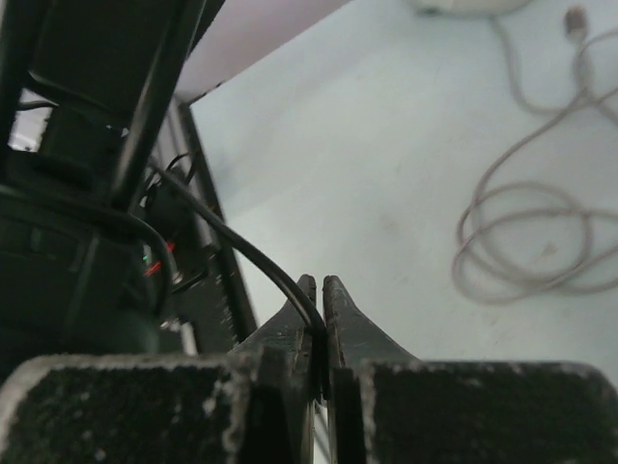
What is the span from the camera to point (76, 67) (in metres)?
0.10

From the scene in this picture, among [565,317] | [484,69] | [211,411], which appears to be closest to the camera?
[211,411]

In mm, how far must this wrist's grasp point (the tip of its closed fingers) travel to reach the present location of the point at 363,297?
250

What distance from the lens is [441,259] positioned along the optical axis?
376 millimetres

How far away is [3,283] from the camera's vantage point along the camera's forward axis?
9.8 cm

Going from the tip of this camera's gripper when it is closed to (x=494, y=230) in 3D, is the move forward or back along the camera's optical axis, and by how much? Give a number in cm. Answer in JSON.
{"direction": "forward", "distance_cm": 22.0}

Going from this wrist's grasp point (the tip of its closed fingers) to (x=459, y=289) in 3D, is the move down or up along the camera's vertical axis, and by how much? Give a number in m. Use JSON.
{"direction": "down", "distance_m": 0.032}

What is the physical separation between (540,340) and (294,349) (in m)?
0.30

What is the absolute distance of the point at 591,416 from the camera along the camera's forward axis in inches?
1.19

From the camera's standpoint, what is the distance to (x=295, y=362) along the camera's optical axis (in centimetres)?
7.4

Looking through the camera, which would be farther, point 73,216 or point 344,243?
point 344,243

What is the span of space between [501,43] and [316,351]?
1.661 feet

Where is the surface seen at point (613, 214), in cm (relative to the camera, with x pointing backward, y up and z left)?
(-33.3, 1.5, -25.3)

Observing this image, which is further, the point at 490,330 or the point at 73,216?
the point at 490,330

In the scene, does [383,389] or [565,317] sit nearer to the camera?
[383,389]

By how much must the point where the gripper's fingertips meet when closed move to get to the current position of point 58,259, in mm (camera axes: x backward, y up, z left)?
(51, 12, 63)

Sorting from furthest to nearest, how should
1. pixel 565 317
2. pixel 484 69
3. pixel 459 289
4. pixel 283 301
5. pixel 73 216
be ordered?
1. pixel 484 69
2. pixel 283 301
3. pixel 459 289
4. pixel 565 317
5. pixel 73 216

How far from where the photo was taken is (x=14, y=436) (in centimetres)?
3.1

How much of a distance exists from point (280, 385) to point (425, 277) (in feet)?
1.15

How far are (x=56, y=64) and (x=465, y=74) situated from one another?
46.7 centimetres

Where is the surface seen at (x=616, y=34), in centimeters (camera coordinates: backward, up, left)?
(-41.4, 20.4, -31.8)

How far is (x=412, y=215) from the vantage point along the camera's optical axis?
0.41 m

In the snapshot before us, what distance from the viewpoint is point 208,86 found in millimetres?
747

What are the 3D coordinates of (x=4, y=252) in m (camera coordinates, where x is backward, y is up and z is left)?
(-0.095, -0.005, 0.069)

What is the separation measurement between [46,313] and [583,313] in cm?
34.5

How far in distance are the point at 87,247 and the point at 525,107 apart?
1.444ft

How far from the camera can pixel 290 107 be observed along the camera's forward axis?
1.878ft
